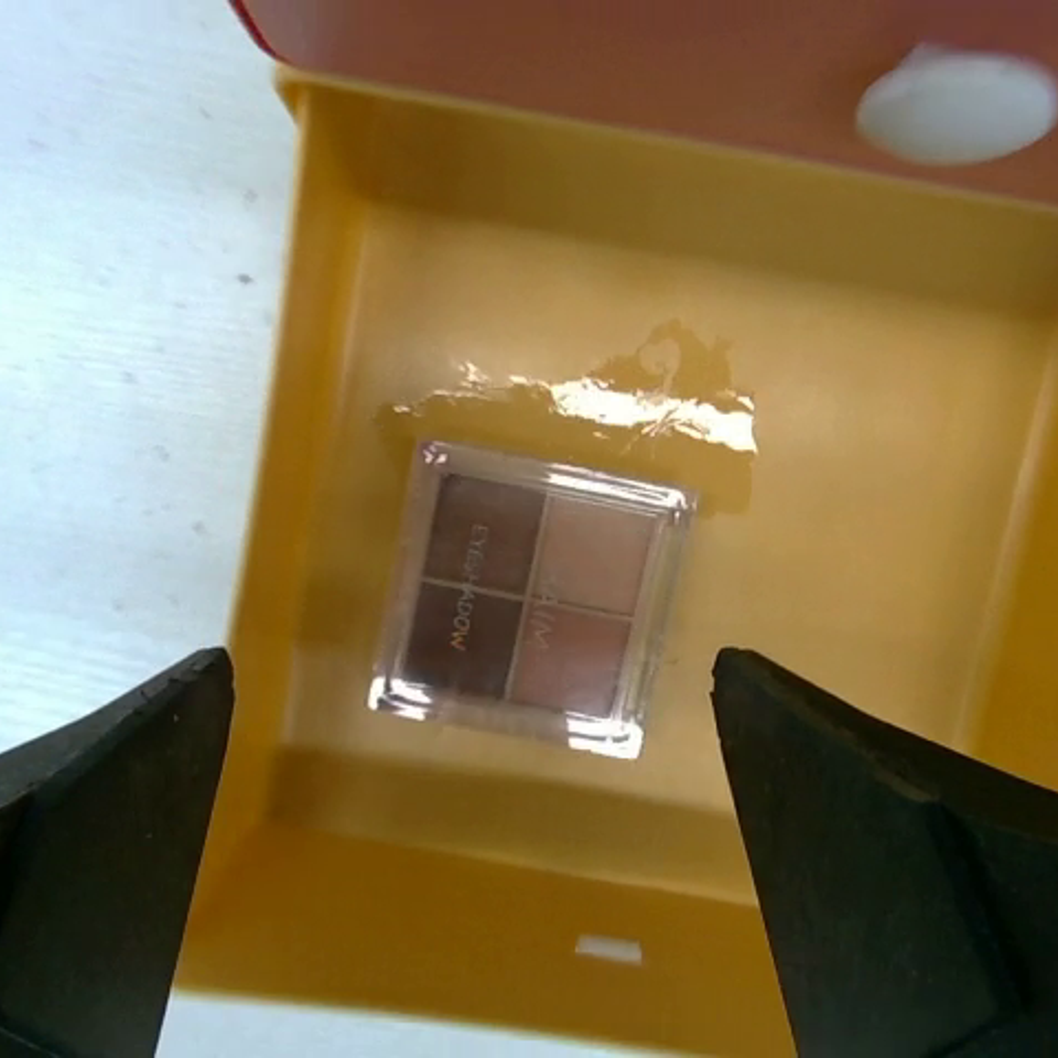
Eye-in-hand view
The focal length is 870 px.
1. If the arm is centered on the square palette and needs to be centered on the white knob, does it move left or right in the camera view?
right
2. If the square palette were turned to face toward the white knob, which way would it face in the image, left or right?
right
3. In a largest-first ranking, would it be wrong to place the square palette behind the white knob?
yes
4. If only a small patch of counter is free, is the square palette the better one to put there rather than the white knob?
no
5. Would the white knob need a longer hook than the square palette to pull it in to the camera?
no
